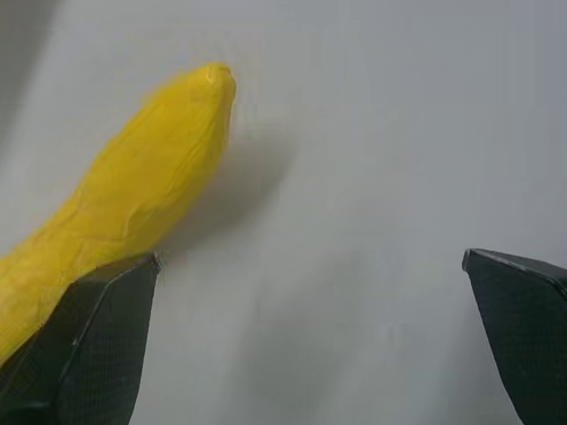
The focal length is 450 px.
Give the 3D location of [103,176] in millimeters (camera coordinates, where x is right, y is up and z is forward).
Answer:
(-54, 11, 134)

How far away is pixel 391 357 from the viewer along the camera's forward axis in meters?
0.133

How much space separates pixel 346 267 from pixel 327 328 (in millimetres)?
20

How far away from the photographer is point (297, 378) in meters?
0.140

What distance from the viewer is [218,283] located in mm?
150

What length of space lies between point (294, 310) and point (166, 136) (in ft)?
0.217

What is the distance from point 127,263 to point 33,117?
5.11 inches

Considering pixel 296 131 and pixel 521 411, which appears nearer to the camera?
pixel 521 411

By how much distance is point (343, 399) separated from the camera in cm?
13.5

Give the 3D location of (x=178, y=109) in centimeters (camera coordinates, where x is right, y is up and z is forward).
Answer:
(-3.0, 3.0, 12.9)

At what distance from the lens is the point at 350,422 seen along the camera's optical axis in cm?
13.3

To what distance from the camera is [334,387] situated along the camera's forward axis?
0.137 metres

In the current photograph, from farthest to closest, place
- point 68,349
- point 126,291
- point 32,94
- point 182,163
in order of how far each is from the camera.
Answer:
point 32,94
point 182,163
point 126,291
point 68,349

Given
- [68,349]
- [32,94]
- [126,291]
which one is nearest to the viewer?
[68,349]

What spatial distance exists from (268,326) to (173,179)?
0.181ft

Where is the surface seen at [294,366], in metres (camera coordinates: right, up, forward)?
(0.003, -0.048, 0.141)

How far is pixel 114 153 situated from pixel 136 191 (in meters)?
0.013

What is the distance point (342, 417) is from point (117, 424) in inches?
3.23

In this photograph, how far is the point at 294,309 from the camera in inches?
5.66

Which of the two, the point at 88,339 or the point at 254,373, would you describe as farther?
the point at 254,373

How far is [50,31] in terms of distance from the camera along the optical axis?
18.7cm

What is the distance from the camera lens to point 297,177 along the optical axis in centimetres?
14.9

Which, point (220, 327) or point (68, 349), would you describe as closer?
point (68, 349)
